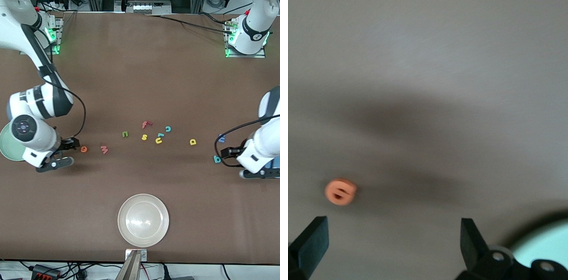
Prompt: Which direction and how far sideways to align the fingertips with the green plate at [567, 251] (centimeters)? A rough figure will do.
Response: 17 cm right.

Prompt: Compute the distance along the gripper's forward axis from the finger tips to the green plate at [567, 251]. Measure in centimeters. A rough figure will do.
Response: Roughly 6 cm.

